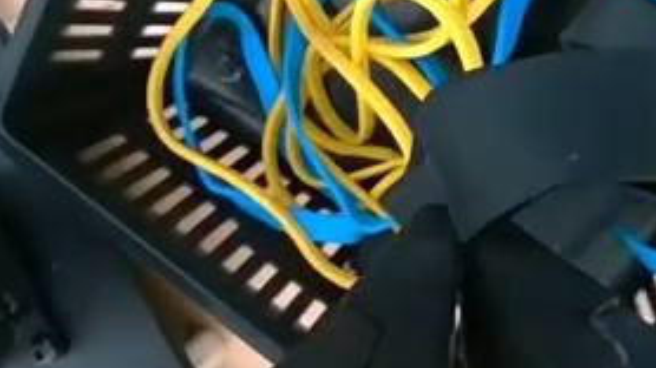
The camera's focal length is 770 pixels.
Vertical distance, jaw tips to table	8.2 cm
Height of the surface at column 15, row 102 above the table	5.0 cm
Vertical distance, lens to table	18.4 cm
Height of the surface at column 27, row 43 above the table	5.1 cm
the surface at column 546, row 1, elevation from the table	3.8 cm
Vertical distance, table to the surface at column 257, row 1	0.0 cm
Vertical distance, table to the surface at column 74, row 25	4.2 cm
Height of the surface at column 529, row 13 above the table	3.7 cm
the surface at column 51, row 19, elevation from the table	4.8 cm
